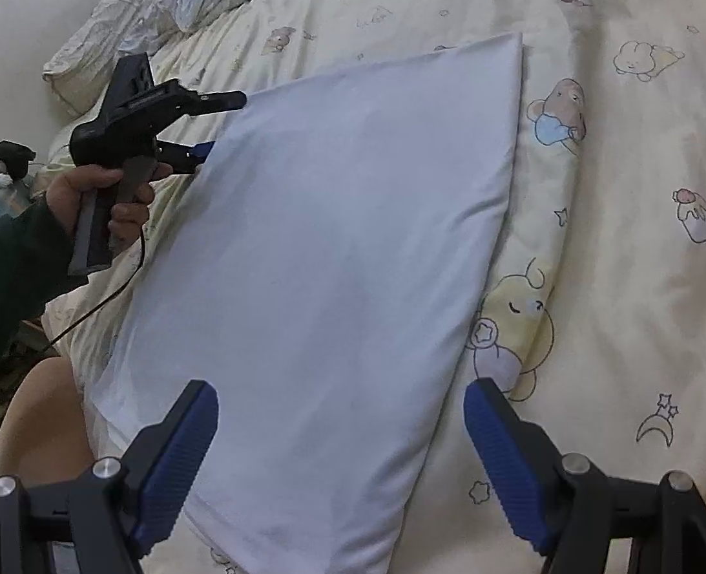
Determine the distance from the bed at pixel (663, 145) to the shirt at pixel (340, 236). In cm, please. 20.0 cm
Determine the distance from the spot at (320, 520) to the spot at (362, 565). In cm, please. 3.2 cm
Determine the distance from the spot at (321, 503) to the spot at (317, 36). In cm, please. 47.9 cm
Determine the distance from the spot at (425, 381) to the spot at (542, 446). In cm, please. 10.0 cm
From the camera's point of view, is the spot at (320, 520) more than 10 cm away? yep
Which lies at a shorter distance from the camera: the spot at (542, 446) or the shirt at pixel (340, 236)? the spot at (542, 446)
